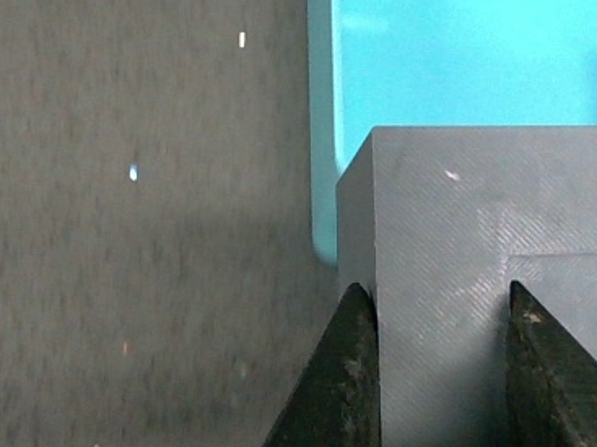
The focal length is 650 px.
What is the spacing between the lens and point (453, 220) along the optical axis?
92 mm

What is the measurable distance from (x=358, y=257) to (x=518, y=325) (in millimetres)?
28

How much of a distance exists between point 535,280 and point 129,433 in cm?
22.0

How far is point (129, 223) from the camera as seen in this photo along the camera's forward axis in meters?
0.316

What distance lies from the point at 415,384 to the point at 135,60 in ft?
1.000

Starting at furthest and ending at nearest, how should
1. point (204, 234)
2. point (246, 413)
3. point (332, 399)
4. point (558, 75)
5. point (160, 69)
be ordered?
1. point (558, 75)
2. point (160, 69)
3. point (204, 234)
4. point (246, 413)
5. point (332, 399)

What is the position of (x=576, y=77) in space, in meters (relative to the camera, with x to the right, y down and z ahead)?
(0.180, -0.095, 0.399)

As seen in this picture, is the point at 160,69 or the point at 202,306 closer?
the point at 202,306

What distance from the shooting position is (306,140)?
350mm

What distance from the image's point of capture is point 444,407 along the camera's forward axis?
0.089 metres

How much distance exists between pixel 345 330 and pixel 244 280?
0.748 ft

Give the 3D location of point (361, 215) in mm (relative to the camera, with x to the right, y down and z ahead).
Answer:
(10, -1, 103)

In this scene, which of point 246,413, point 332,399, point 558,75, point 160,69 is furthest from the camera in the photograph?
point 558,75

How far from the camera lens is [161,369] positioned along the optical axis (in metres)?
0.291

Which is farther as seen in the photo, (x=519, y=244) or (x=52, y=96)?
(x=52, y=96)

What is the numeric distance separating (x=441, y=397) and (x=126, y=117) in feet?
0.929

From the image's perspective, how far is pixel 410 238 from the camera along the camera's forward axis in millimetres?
92

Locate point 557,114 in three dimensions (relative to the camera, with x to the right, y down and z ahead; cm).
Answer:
(15.9, -6.7, 38.3)

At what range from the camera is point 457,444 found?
0.089 m

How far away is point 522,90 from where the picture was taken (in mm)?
386

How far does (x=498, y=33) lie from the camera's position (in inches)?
15.85

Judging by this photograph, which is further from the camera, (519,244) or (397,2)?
(397,2)

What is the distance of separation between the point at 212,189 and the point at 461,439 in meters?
0.254
